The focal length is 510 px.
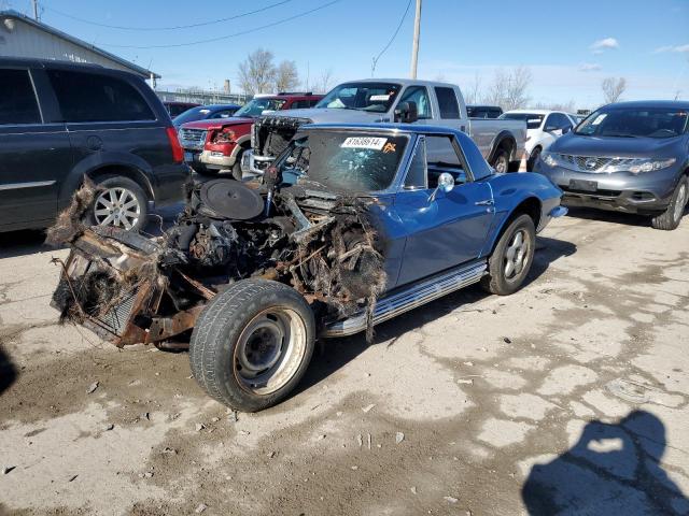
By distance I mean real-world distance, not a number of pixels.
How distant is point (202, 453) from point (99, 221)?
13.4 ft

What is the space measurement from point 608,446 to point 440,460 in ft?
3.41

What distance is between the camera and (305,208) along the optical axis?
13.0ft

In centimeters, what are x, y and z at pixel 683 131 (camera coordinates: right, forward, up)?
(574, 859, 214)

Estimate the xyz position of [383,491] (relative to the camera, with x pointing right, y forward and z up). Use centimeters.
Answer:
(20, 258, -119)

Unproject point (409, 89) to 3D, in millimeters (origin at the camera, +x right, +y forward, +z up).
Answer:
(1129, 8789, 2922)

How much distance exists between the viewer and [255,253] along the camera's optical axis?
371 centimetres

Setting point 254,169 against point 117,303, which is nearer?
point 117,303

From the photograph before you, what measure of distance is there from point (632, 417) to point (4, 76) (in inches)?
258

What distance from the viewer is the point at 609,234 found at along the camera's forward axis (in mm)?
8156

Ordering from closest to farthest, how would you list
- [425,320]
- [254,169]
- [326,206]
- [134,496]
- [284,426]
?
[134,496]
[284,426]
[326,206]
[425,320]
[254,169]

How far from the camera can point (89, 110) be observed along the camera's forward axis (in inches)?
233

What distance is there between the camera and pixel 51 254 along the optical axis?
581 centimetres

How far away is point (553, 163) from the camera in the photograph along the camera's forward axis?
8.76m

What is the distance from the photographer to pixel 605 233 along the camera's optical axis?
821 centimetres

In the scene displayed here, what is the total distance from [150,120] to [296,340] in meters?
4.35

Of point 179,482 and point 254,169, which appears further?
point 254,169

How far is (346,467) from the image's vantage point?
2750 millimetres

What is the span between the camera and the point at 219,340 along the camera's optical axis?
285 cm

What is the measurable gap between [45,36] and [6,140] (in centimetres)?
1882

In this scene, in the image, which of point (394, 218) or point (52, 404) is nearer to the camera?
point (52, 404)

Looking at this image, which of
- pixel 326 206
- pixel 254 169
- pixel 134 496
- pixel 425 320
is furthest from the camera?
pixel 254 169

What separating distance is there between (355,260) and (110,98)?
439cm
